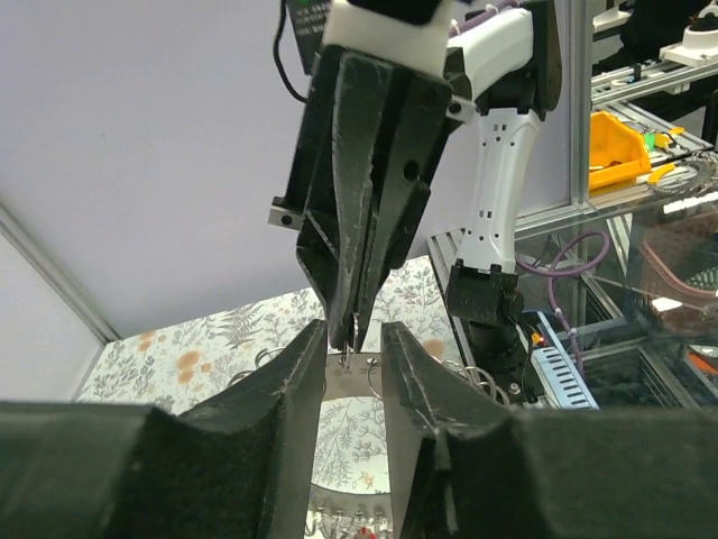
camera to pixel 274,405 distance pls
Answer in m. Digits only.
0.076
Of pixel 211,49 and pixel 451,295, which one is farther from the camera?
pixel 211,49
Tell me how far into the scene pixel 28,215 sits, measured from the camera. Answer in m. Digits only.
0.801
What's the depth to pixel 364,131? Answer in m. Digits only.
0.186
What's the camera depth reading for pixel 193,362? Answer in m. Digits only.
0.796
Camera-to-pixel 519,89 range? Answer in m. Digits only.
0.494
